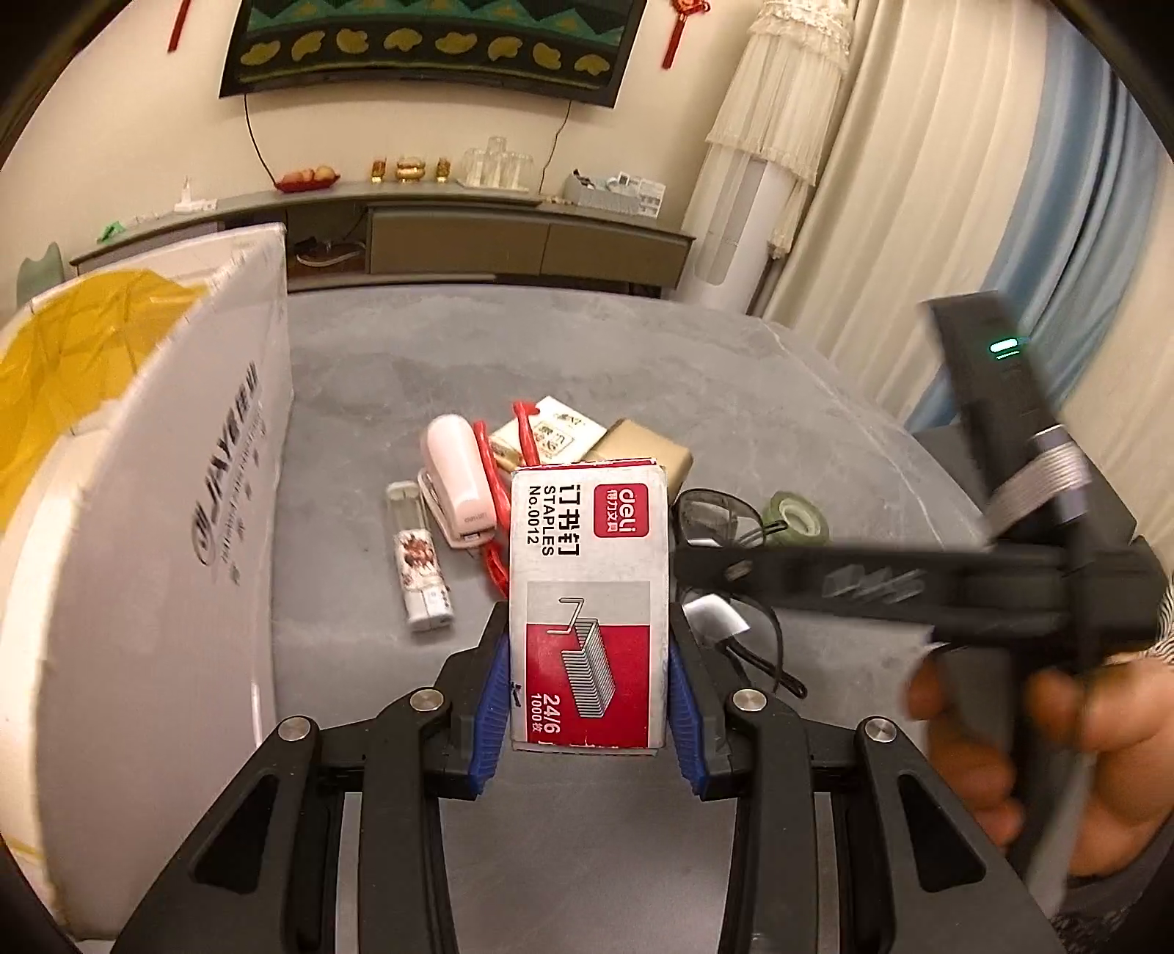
depth at the staple box (centimetres): 10.0
the staple box width across (centimetres): 3.6
3D distance between the table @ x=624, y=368 and the staple box @ x=590, y=608 (centimetres): 34.8
measured depth of the table (centimetres): 41.3
the rounded pale pink stapler distance from viewpoint (centimetres): 20.8
